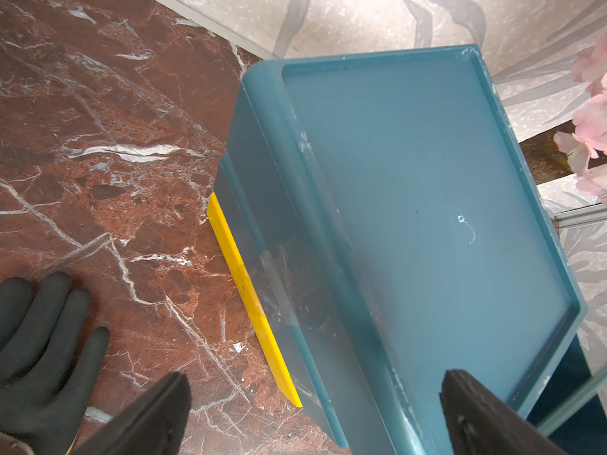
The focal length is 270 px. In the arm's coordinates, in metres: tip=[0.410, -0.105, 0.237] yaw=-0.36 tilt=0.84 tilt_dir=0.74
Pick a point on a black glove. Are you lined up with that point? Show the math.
Black glove: at (8, 382)
Going straight down, the gripper lands at: (221, 334)
Error right in the picture ≈ -0.155 m
Error up in the picture ≈ -0.025 m
Picture right, in the arm's axes = (cos(yaw), sin(yaw)) = (cos(-0.36), sin(-0.36)) = (0.936, -0.352)
Picture up, in the arm's axes = (-sin(yaw), cos(yaw)) = (0.352, 0.936)
Move = error right × picture right + error up × picture up = -0.155 × (0.936, -0.352) + (-0.025) × (0.352, 0.936) = (-0.154, 0.031) m
Goal = tip + move = (0.410, -0.105) + (-0.154, 0.031) = (0.256, -0.074) m
Distance to move = √((-0.154)² + 0.031²) = 0.157 m
Lined up (within 0.02 m)? 0.157 ≥ 0.02, so no
